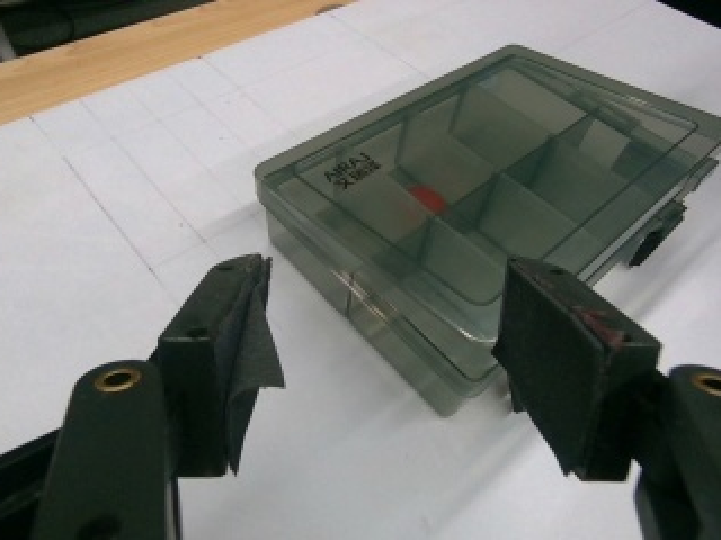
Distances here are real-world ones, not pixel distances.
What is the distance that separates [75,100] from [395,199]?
0.230 meters

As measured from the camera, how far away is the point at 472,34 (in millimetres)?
408

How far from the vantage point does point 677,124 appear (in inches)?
9.91

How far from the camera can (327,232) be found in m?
0.203

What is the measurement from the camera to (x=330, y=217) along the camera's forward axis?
20.8 cm

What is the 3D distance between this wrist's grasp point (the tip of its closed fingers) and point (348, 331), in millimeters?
116

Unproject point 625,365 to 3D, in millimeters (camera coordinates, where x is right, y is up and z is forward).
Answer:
(38, -14, 72)

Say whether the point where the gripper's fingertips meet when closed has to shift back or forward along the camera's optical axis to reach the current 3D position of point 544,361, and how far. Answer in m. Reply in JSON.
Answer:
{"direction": "back", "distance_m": 0.026}

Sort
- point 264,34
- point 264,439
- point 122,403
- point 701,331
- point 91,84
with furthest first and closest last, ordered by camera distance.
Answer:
point 264,34, point 91,84, point 701,331, point 264,439, point 122,403

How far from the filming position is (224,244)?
0.820 ft

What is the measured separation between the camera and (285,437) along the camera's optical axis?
0.195 m

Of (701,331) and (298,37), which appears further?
(298,37)

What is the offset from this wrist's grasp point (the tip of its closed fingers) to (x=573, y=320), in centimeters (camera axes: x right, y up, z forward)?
(3.0, 0.0, -3.4)

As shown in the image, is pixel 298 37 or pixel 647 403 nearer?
pixel 647 403

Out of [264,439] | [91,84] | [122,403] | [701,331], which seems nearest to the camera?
[122,403]

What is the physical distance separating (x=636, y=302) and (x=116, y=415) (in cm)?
26.3

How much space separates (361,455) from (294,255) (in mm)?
98

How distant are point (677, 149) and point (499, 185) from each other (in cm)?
8.3

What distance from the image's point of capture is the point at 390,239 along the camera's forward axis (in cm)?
20.8

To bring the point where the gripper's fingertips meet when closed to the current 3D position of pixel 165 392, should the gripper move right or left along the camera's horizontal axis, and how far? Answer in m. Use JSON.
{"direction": "left", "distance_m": 0.033}

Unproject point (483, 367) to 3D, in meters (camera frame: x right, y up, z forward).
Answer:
(0.043, -0.035, 0.175)

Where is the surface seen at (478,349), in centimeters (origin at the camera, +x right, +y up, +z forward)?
(4.1, -2.8, 17.4)

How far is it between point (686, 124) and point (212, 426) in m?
0.272

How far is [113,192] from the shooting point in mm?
263

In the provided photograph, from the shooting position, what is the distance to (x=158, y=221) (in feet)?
0.833

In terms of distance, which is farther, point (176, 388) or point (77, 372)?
point (77, 372)

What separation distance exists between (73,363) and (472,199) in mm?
194
